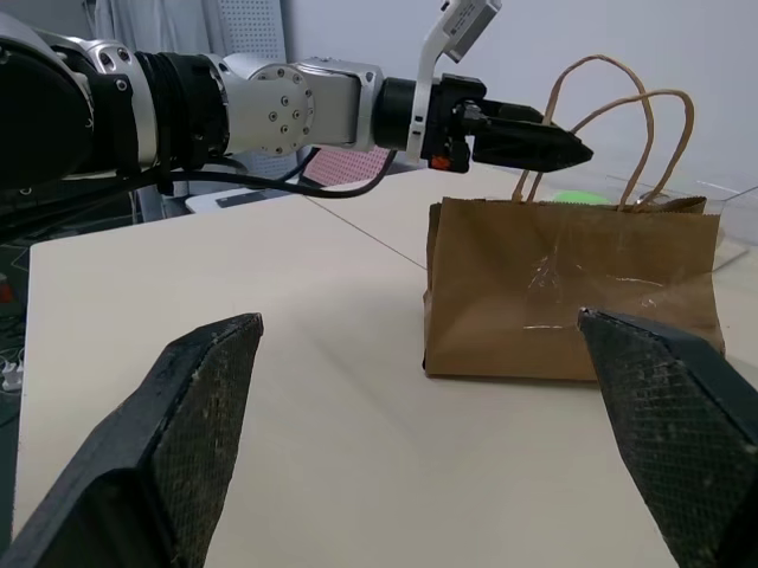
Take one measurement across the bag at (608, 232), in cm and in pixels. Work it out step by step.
True span ≈ 20.7 cm
Endpoints: (427, 239), (716, 228)
Span in the image = √((716 − 427)² + (239 − 228)²) = 289 px
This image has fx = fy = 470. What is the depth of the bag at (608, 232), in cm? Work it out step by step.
Distance from the camera = focal length × true span ÷ span in the image = 470 × 20.7 ÷ 289 = 33.7 cm
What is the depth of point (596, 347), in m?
0.096
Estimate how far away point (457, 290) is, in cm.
35.1
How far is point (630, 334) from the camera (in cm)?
8.3
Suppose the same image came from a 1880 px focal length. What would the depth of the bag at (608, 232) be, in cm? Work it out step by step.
Distance from the camera = focal length × true span ÷ span in the image = 1880 × 20.7 ÷ 289 = 134.7 cm
